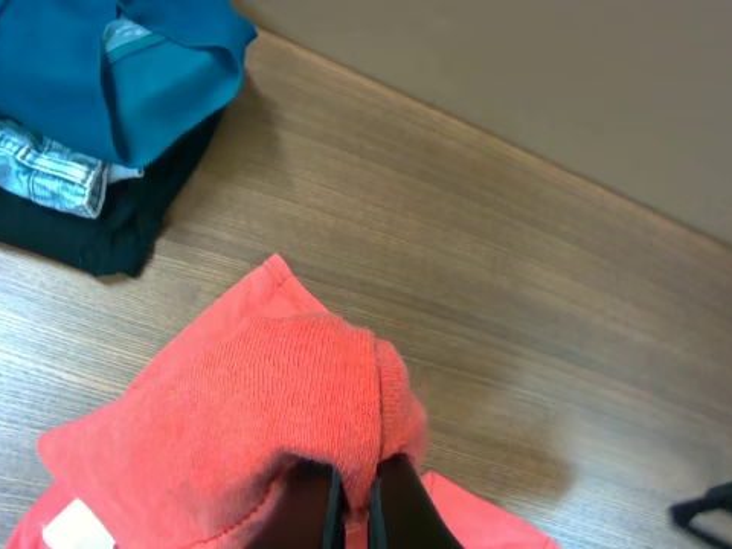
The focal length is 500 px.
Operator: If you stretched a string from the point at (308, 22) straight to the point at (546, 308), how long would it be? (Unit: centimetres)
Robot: 37.0 centimeters or so.
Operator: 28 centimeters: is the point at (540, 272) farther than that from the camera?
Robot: yes
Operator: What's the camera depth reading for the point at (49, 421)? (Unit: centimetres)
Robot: The point at (49, 421) sits about 33.0 centimeters away.
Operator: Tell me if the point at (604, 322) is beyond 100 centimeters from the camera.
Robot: no
